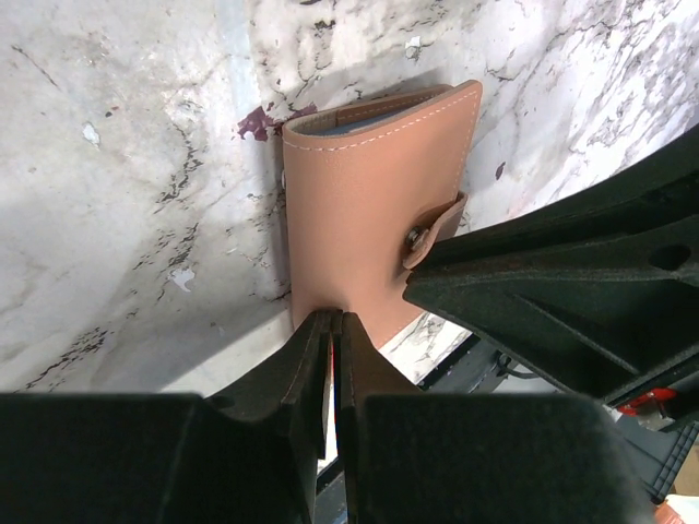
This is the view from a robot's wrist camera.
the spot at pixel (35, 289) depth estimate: 9.3 cm
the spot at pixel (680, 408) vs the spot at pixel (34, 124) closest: the spot at pixel (34, 124)
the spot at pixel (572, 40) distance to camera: 21.2 cm
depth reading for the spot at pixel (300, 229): 12.7 cm
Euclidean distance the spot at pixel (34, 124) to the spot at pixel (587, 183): 36.8 cm
